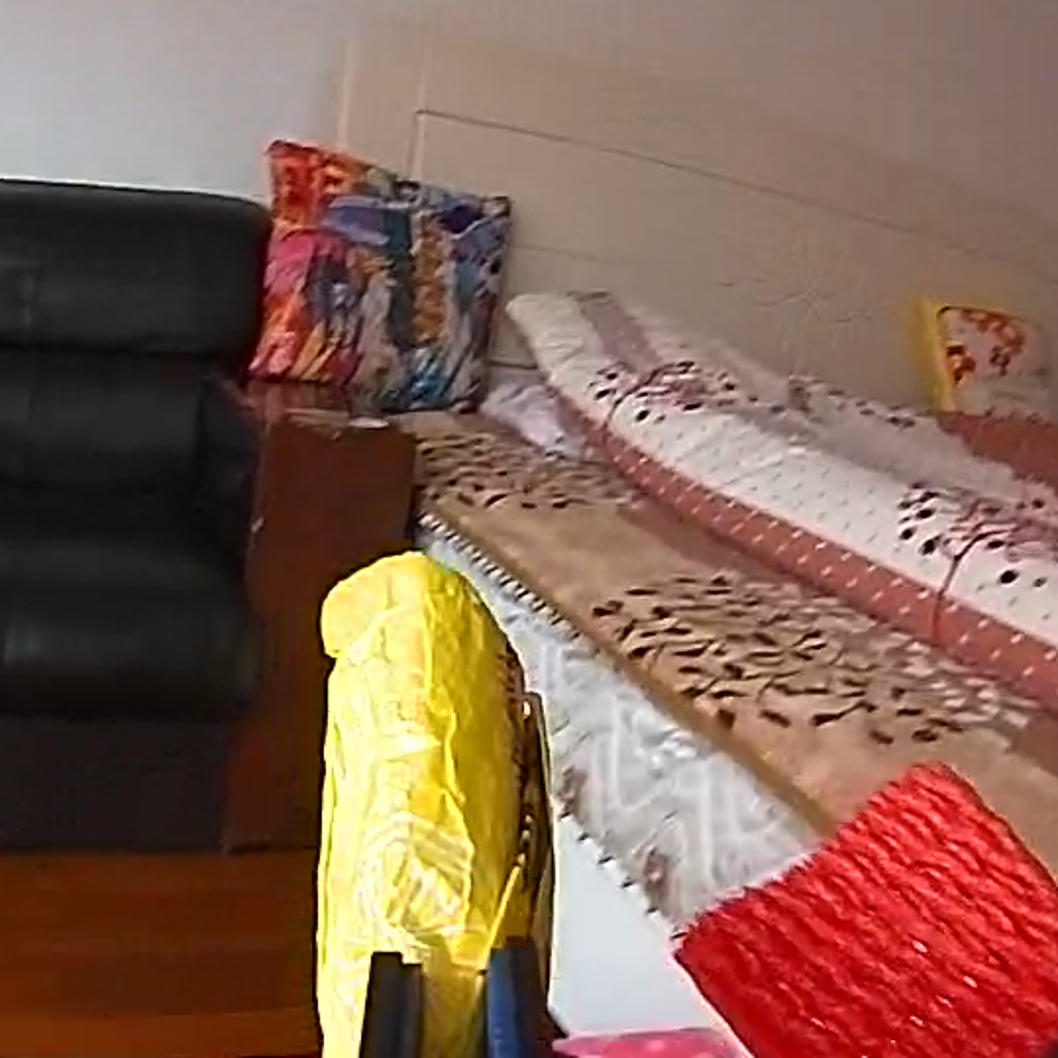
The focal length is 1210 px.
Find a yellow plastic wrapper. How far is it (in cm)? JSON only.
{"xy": [438, 817], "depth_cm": 13.8}
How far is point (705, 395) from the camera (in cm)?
148.7
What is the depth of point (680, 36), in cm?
199.1
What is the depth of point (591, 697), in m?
1.06
